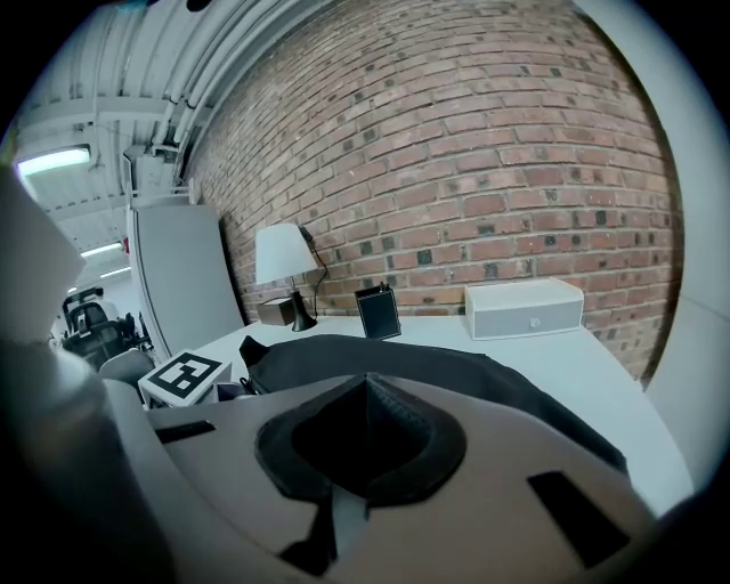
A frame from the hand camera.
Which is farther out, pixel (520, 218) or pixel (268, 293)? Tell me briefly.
Probably pixel (268, 293).
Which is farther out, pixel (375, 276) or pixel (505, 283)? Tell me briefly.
Probably pixel (375, 276).
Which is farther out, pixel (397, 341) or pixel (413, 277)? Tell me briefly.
Probably pixel (413, 277).
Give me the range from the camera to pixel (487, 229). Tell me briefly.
The camera is 0.380 m from pixel (487, 229).
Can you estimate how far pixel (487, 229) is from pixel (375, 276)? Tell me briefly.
Close to 0.355 m.
